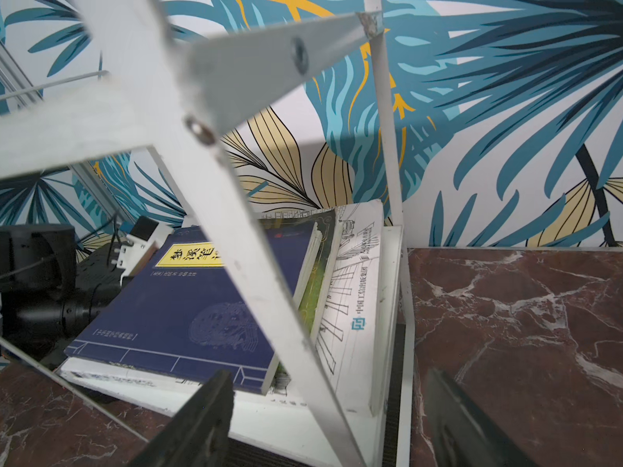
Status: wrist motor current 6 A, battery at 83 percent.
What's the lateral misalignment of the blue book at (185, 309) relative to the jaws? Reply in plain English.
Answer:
About 0.115 meters left, I think.
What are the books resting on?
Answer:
A white shelf.
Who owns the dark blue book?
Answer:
Can't tell from the photo.
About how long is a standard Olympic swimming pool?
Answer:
A standard Olympic swimming pool is 50 metres long.
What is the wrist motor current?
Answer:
The wrist motor current is 6 A.
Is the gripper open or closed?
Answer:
It looks open.
